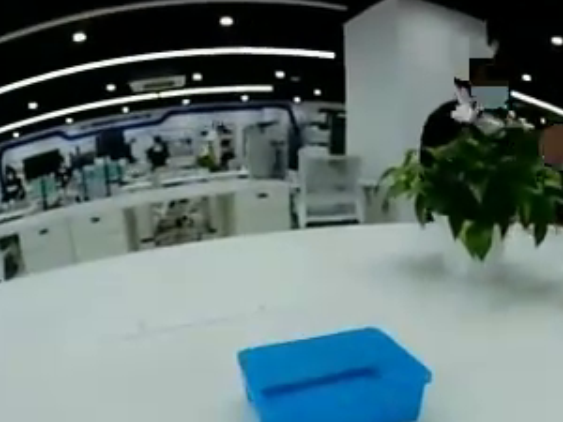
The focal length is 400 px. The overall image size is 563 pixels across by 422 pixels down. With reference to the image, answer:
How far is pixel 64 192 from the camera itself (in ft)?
15.856

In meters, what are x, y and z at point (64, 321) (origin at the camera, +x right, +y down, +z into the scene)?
(-0.396, 0.172, 0.625)

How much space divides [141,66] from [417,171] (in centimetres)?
514.0

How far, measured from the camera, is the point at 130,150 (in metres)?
5.157

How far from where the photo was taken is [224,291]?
0.716 meters

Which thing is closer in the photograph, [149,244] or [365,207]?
[365,207]

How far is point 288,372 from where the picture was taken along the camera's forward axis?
1.300 feet

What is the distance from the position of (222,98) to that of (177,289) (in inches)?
201.16

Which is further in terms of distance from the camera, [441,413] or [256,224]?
[256,224]

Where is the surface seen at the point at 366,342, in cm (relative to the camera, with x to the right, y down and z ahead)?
(9.7, 14.6, 42.2)

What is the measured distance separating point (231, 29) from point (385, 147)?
2.258 m

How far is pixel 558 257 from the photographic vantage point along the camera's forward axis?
0.965 metres

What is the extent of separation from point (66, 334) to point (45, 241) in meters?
2.204

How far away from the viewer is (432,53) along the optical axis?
10.307ft

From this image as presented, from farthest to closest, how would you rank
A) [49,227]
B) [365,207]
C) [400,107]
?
[400,107] → [365,207] → [49,227]

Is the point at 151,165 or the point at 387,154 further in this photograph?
the point at 151,165

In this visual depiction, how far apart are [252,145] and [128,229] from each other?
4.361 feet

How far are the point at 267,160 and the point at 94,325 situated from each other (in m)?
2.932

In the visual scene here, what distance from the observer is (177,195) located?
9.565 feet

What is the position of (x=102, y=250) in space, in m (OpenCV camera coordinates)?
(-1.212, 0.199, 2.513)

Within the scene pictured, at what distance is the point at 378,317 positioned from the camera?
1.888 feet

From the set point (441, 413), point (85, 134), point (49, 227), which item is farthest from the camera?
point (85, 134)

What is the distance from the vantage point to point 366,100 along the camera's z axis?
3.687m
